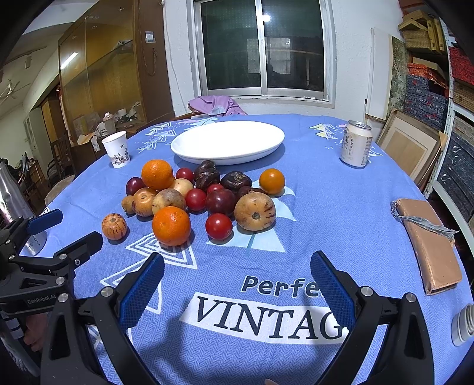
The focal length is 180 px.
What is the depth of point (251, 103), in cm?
135.2
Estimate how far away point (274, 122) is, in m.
0.57
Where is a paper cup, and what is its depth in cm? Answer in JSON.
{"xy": [114, 143], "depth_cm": 36.4}
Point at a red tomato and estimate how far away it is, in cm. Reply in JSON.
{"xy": [218, 224], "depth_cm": 19.8}
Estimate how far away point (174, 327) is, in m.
0.12
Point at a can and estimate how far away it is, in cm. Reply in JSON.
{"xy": [358, 134], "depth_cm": 28.4}
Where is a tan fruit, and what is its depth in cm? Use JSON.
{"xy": [168, 197], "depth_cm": 21.6}
